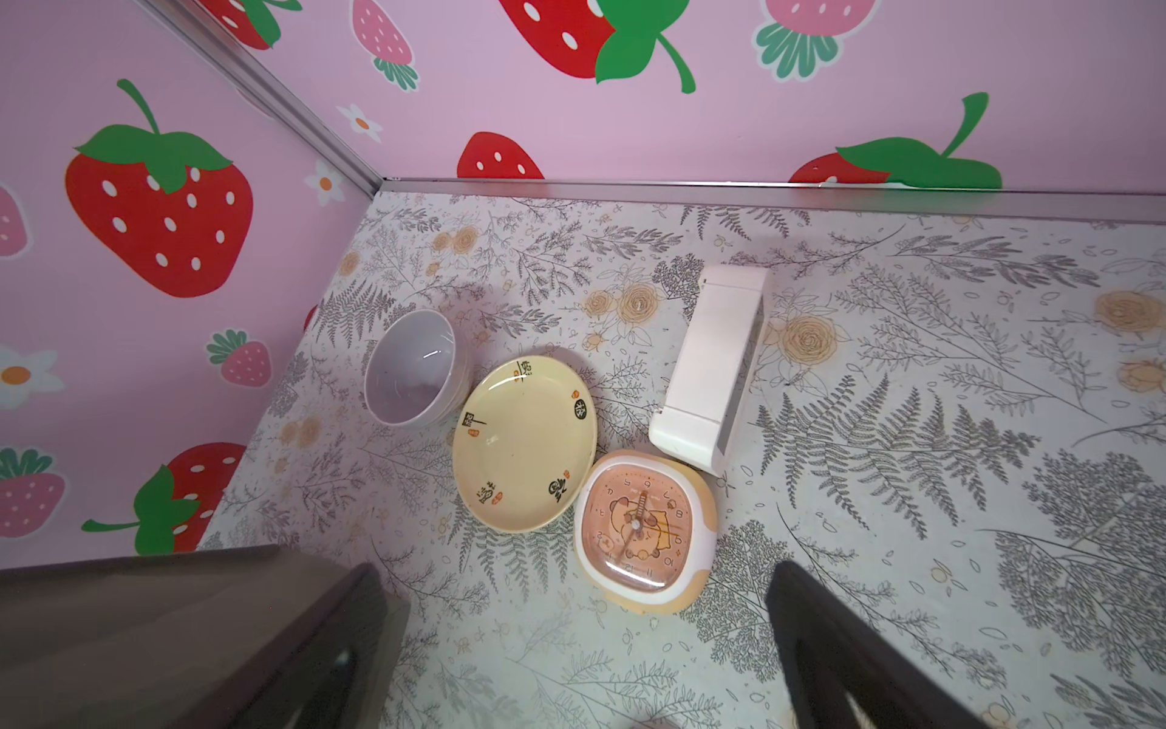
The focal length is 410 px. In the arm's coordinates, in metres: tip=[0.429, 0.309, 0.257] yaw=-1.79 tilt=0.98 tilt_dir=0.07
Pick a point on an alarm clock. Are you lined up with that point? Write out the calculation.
Alarm clock: pixel (645, 509)
Going straight down, the gripper lands at: (702, 579)
Gap right in the picture ≈ -0.035 m
Gap up in the picture ≈ 0.042 m
Picture right, in the arm's axes = (cos(yaw), sin(yaw)) = (cos(-1.79), sin(-1.79)) = (-0.217, -0.976)
Picture up, in the arm's axes = (-sin(yaw), cos(yaw)) = (0.976, -0.217)
Move = gap right × picture right + gap up × picture up = -0.035 × (-0.217, -0.976) + 0.042 × (0.976, -0.217) = (0.049, 0.025) m
New position = tip + move = (0.429, 0.309) + (0.049, 0.025) = (0.478, 0.334) m
Length of the move = √(0.049² + 0.025²) = 0.055 m
Lined up (within 0.02 m)? 0.055 ≥ 0.02, so no
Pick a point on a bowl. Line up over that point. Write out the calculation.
Bowl: pixel (419, 362)
Going straight down, the gripper lands at: (702, 579)
Gap right in the picture ≈ -0.272 m
Gap up in the picture ≈ 0.192 m
Picture right, in the arm's axes = (cos(yaw), sin(yaw)) = (cos(-1.79), sin(-1.79)) = (-0.217, -0.976)
Picture up, in the arm's axes = (-sin(yaw), cos(yaw)) = (0.976, -0.217)
Move = gap right × picture right + gap up × picture up = -0.272 × (-0.217, -0.976) + 0.192 × (0.976, -0.217) = (0.246, 0.224) m
New position = tip + move = (0.429, 0.309) + (0.246, 0.224) = (0.675, 0.533) m
Length of the move = √(0.246² + 0.224²) = 0.333 m
Lined up already (within 0.02 m)? 0.333 ≥ 0.02, so no
